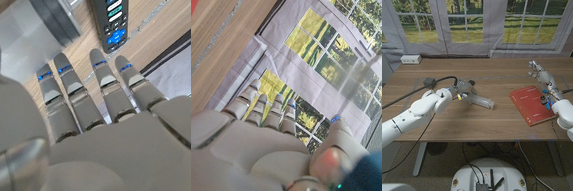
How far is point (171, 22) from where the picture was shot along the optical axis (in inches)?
14.40

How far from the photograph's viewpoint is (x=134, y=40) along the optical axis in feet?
1.113

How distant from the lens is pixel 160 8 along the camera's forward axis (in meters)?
0.284

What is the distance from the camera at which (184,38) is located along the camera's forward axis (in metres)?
0.493

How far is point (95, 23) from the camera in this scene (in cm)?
22.4

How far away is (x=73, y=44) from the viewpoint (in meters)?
0.237

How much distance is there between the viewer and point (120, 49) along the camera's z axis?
34.2cm

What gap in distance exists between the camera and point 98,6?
0.170 meters

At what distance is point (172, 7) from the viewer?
0.308 m

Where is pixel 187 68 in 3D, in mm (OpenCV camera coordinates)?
(252, -69, 496)
